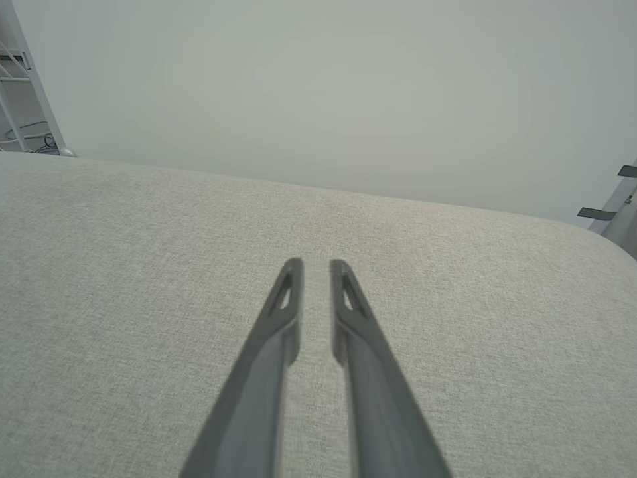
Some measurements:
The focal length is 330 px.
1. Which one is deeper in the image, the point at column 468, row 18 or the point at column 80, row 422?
The point at column 468, row 18.
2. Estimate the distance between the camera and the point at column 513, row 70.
50.7 cm.
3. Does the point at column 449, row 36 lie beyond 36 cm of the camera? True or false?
True.
